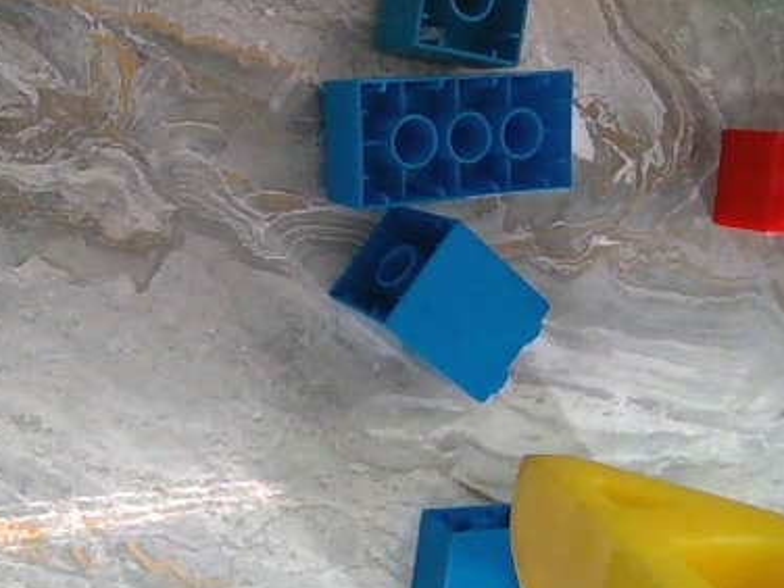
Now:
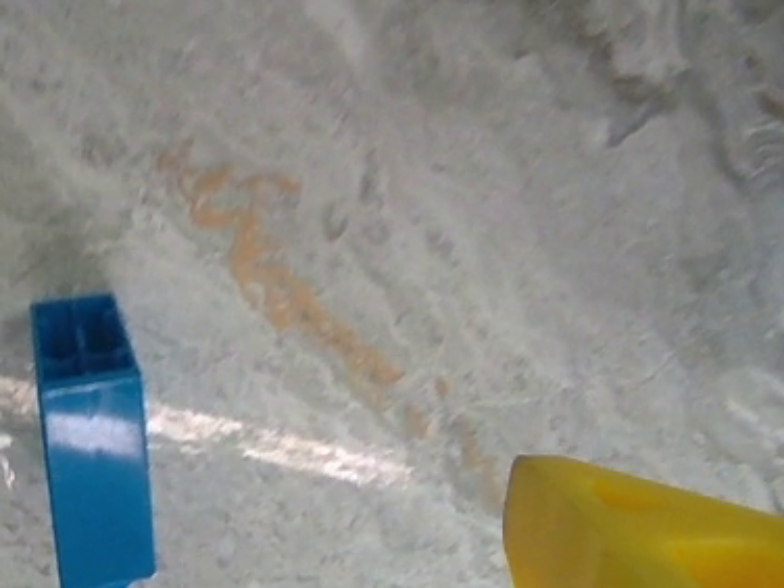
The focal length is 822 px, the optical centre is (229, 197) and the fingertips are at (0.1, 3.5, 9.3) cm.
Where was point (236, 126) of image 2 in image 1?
out of view
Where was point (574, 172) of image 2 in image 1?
[118, 323]
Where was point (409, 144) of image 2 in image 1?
out of view
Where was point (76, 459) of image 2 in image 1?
out of view
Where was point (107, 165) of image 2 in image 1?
out of view
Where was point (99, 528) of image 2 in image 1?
out of view
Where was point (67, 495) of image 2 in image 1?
out of view
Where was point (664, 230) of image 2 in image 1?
[227, 330]
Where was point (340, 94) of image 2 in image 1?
out of view
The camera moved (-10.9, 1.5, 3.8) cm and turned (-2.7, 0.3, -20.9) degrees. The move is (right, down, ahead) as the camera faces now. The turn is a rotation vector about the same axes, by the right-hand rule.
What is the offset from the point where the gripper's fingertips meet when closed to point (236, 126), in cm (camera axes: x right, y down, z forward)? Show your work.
Same point in image 1: out of view, so can't triangulate
Estimated depth ≈ 14.9 cm
Right of the camera = (x - centre x) × depth / focal length = (236 - 229) × 14.9 / 822 = 0.1 cm
Down from the camera = (y - centre y) × depth / focal length = (126 - 197) × 14.9 / 822 = -1.3 cm
From the fingertips = (right, down, depth) - fingertips = (0.1, -1.3, 14.9) - (0.1, 3.5, 9.3) = (0.0, -4.8, 5.6) cm
Between the fingers? no
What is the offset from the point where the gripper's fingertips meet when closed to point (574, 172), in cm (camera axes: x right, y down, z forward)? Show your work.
Same point in image 1: (118, 323)
Lens distortion: small
With the camera's turn undone = (118, 323) rotated by (2.7, -0.3, 20.9) degrees = (84, 236)
Parallax in x = 84 - 574 = -490 px
Pixels from centre = 84 - 229 = -145 px
Depth = (focal length × move right - pixels from centre × move ahead) / parallax = (822 × (-10.9) - (-145) × 3.8) / (-490) = (-8959.8 - (-551)) / (-490) = -8408.8 / (-490) = 17.2 cm
Right of the camera = (x - centre x) × depth / focal length = (574 - 229) × 17.2 / 822 = 7.2 cm
Down from the camera = (y - centre y) × depth / focal length = (172 - 197) × 17.2 / 822 = -0.5 cm
From the fingertips = (right, down, depth) - fingertips = (7.2, -0.5, 17.2) - (0.1, 3.5, 9.3) = (7.1, -4.0, 7.9) cm
Between the fingers? no
